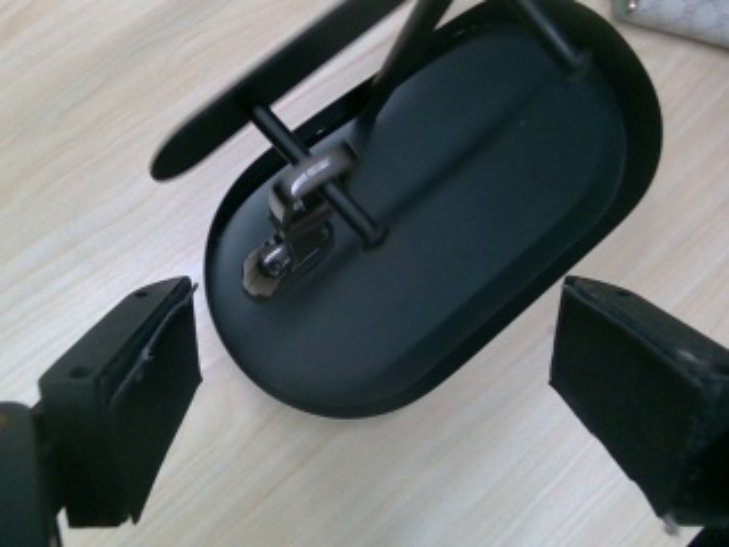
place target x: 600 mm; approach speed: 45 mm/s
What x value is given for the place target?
The place target x is 600 mm.
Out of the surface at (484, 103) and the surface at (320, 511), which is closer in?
surface at (320, 511)
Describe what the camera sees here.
A black tray with rounded ends rests on a pale wood-grain surface, with dark bars rising above it. A small shiny metallic item sits inside the tray near one end. Two black gripper fingers reach in from the lower left and lower right, and part of a light grey patterned object shows in the top right corner.
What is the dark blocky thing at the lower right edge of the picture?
A black gripper finger
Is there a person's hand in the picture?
No, there isn't.
